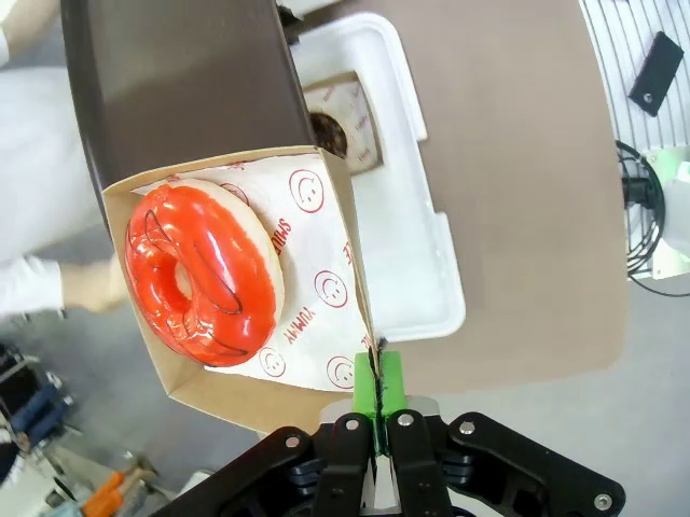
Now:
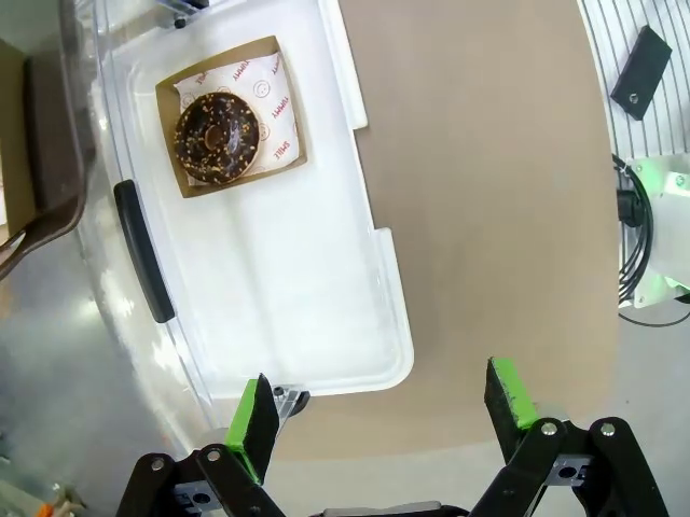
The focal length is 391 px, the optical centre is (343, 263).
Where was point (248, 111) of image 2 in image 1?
[338, 126]
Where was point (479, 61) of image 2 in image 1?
[510, 85]
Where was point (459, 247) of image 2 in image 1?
[498, 227]
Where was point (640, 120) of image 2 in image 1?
[655, 116]
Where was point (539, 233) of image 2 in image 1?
[560, 216]
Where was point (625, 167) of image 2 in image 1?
[640, 158]
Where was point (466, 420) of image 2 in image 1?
[506, 365]
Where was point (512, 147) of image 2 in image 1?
[537, 150]
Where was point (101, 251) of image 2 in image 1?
hidden
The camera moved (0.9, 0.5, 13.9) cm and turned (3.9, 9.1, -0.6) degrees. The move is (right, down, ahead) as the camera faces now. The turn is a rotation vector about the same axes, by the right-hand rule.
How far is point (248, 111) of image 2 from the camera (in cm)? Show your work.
Same point in image 1: (338, 126)
Lens distortion: too large to triangulate
Estimated depth ≈ 35.2 cm
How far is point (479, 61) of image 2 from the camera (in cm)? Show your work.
Same point in image 1: (510, 85)
Lens distortion: too large to triangulate
Estimated depth ≈ 33.3 cm
